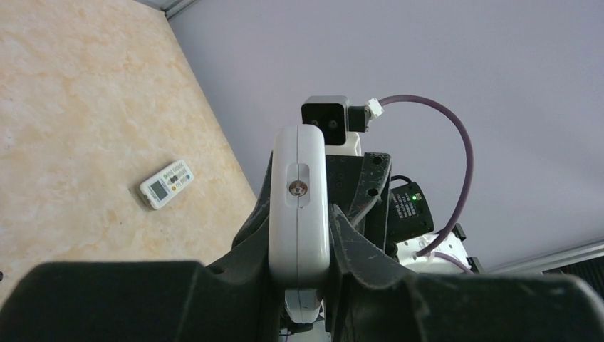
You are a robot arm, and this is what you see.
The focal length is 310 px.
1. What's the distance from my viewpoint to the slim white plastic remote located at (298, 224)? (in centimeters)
9.2 cm
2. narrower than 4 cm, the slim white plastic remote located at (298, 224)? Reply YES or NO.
YES
